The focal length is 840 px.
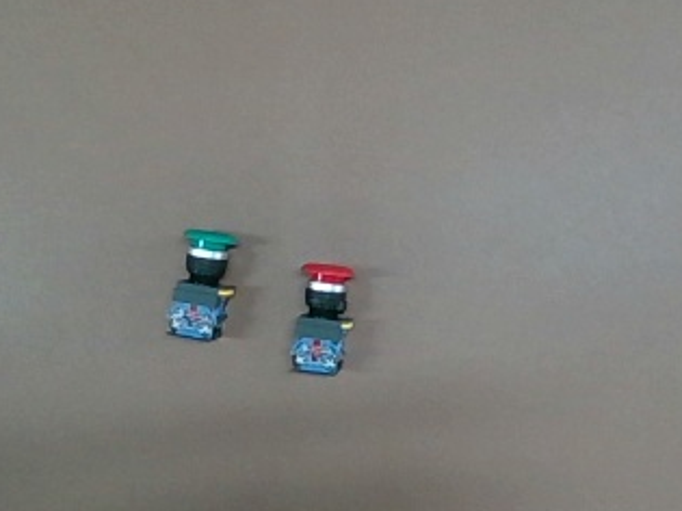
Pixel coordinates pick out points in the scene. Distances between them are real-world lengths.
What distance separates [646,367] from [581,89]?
8.30 inches

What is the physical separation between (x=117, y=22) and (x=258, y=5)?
10.8 cm

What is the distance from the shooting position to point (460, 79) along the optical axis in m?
0.619

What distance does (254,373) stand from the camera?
641 mm

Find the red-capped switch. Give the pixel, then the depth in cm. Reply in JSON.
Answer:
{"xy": [325, 317], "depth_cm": 61.4}

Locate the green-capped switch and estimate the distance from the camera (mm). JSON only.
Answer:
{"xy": [204, 284], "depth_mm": 628}

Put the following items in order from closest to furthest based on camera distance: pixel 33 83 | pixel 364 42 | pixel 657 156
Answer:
pixel 657 156 → pixel 364 42 → pixel 33 83

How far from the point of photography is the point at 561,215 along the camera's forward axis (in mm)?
605

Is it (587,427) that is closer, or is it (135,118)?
(587,427)

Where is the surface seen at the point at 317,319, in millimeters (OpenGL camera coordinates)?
(-15, -46, -607)

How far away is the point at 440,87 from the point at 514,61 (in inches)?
2.29

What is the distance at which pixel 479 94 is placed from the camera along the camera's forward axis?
61.7 cm

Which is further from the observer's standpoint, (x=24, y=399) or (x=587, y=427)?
(x=24, y=399)

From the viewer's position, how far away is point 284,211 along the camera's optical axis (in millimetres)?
640

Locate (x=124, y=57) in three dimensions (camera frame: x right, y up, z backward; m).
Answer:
(-0.161, 0.150, -0.663)

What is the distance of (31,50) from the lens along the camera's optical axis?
0.675 meters

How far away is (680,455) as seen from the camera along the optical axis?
58.6 centimetres

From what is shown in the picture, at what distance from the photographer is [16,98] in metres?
0.676

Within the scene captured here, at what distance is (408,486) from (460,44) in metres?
0.331
